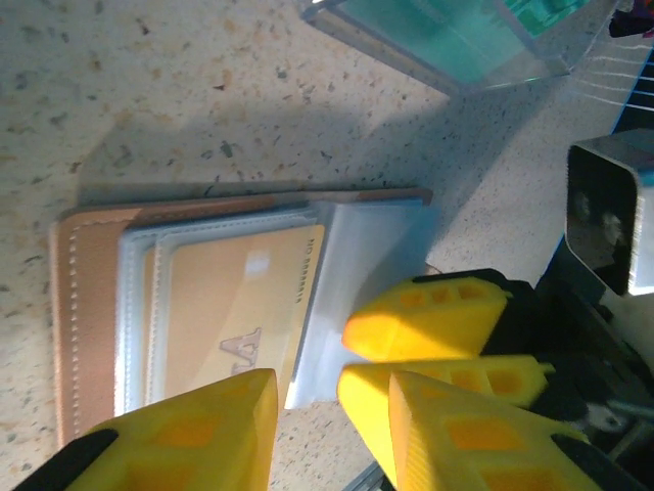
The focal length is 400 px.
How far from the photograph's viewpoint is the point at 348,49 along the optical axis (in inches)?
4.91

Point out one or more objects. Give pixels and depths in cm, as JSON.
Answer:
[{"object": "card holder", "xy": [87, 307], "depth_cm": 9.1}]

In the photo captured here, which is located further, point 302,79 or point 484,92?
point 484,92

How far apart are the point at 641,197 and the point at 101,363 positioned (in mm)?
146

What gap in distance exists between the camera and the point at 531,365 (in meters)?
0.121

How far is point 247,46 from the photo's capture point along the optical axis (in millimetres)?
100

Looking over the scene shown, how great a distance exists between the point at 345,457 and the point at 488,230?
0.199 metres

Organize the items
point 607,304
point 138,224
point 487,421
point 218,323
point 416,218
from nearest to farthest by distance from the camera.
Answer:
point 487,421 < point 138,224 < point 218,323 < point 607,304 < point 416,218

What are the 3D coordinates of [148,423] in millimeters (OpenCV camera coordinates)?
(-30, 30, 66)

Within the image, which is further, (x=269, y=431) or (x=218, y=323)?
(x=218, y=323)

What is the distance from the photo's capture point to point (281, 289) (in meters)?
0.132

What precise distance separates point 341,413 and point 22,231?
0.207 metres

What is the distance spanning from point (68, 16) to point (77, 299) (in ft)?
0.187

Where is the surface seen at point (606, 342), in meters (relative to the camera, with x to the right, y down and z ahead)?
(0.093, 0.032, 0.130)

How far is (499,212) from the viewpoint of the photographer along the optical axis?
1.007ft

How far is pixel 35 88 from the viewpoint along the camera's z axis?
73 mm

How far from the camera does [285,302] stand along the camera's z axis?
0.136 metres

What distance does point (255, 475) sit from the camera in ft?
0.237
